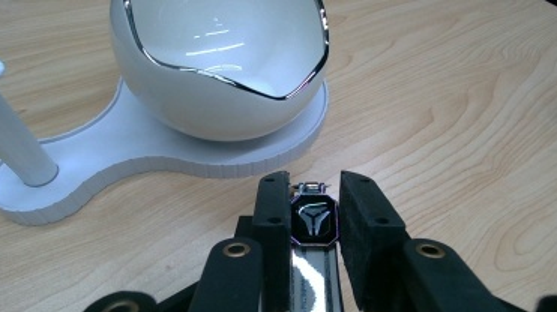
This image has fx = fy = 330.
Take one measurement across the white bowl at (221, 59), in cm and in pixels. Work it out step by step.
Real size ≈ 11.4 cm
Edge pixels: (120, 70), (322, 70)
Size in the image = 322 - 120 = 202 px
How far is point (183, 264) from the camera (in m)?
0.19
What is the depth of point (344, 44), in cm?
34.2
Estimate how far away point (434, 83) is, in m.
0.32
